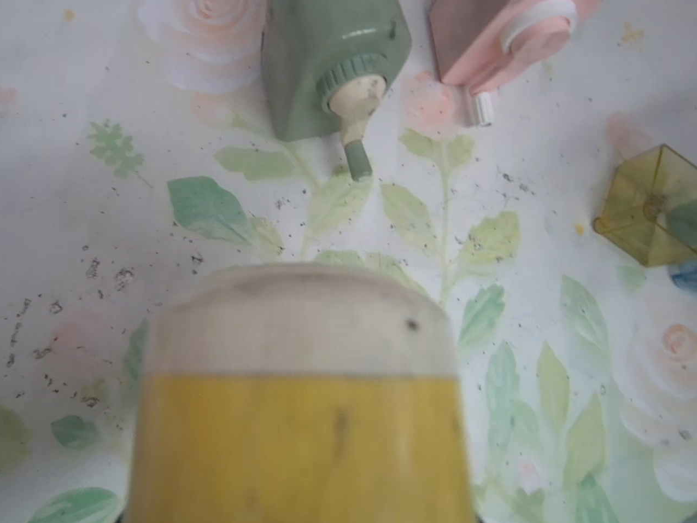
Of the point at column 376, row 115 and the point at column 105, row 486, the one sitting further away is the point at column 376, row 115.
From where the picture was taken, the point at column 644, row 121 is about 30.9 cm away.
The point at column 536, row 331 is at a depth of 25.1 cm.
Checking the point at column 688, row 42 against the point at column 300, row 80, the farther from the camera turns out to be the point at column 688, row 42.
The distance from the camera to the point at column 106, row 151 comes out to 18.7 cm.
